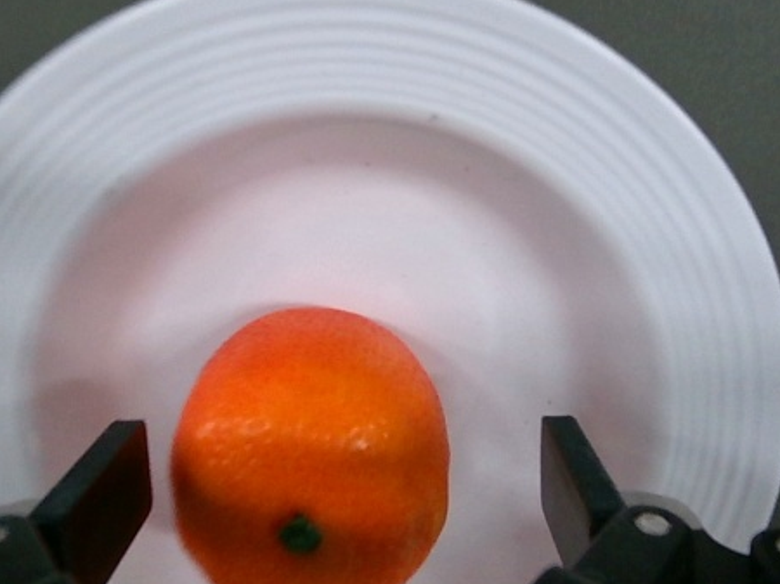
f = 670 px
Which way is the orange at 312,453 from the hand, and how far along each of the hand's axes? Give it in cm.
Answer:
0.5 left / 1.5 up / 2.7 back
Specify the displacement of the fingertips to the plate at 351,28, resolved along the gripper's left-right, up-down and forward-back axes. Give it in cm.
Answer:
0.1 right / 10.4 up / 0.0 back
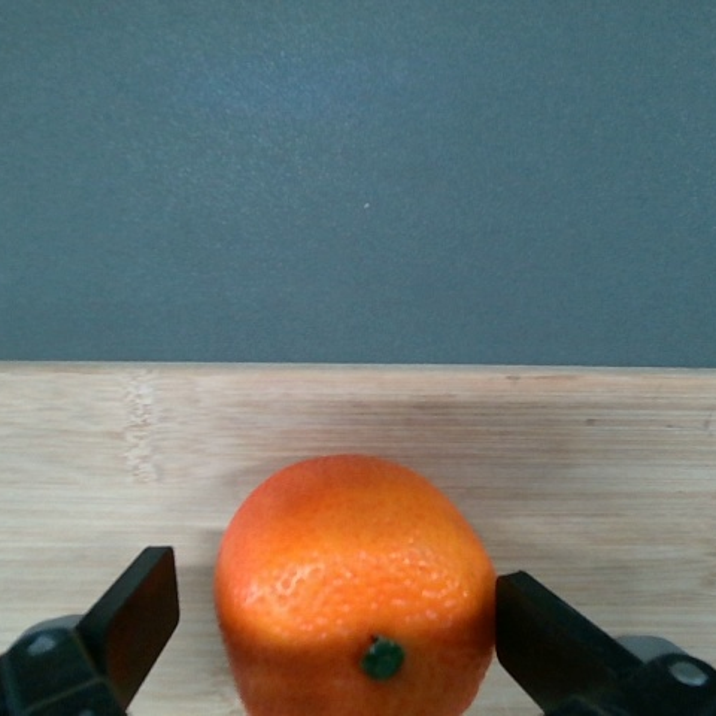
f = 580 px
Which way is the orange at 354,582 from the hand, and how far along each of the hand's axes? Give it in cm.
Answer:
0.5 right / 1.9 up / 3.9 back
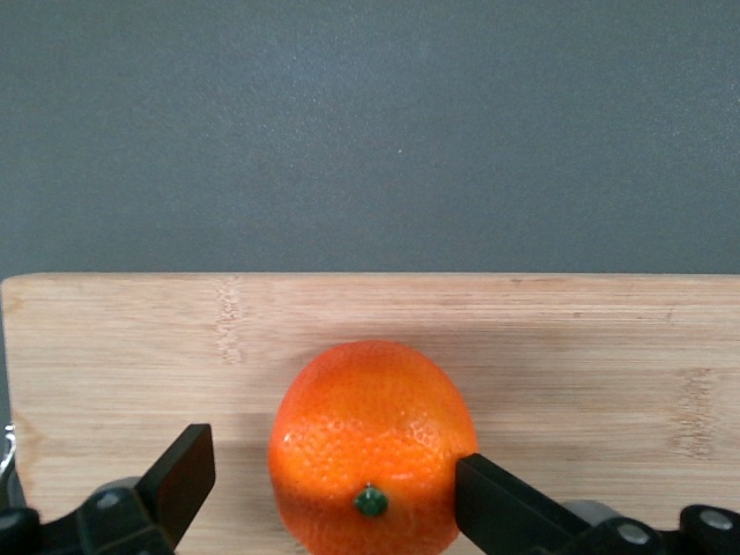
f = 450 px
Which way is the orange at 371,445 from the hand, and how far along each of the hand's axes? Give it in cm.
Answer:
1.0 right / 1.9 up / 3.7 back
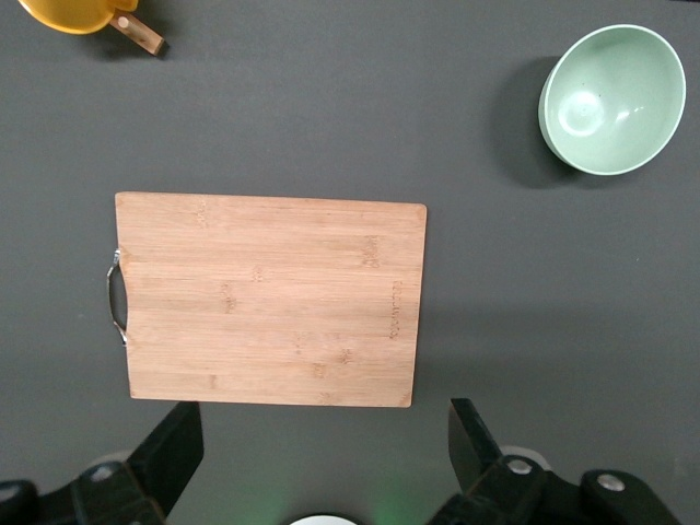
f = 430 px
Which way is the board at 269,298 from the hand, and how far along each of the hand's axes? Give it in cm.
Answer:
8.3 left / 0.1 up / 30.9 forward
